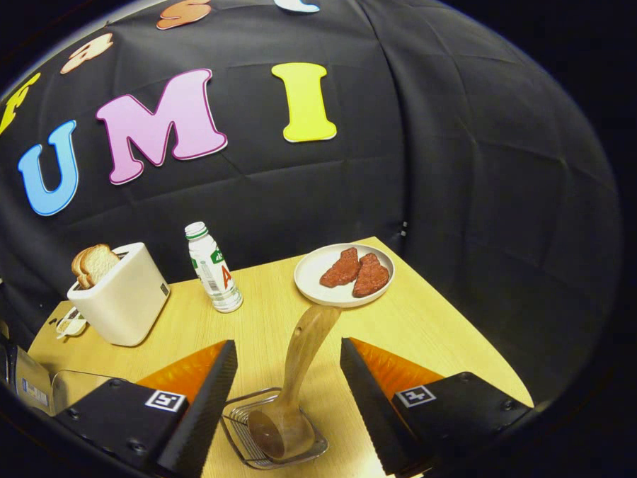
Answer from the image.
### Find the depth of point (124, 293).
~11.6 inches.

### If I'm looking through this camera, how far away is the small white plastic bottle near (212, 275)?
~14.4 inches.

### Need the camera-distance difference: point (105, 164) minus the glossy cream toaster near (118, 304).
~4.3 inches.

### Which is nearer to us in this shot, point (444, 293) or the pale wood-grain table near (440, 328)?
The pale wood-grain table near (440, 328).

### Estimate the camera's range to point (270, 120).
~20.8 inches.

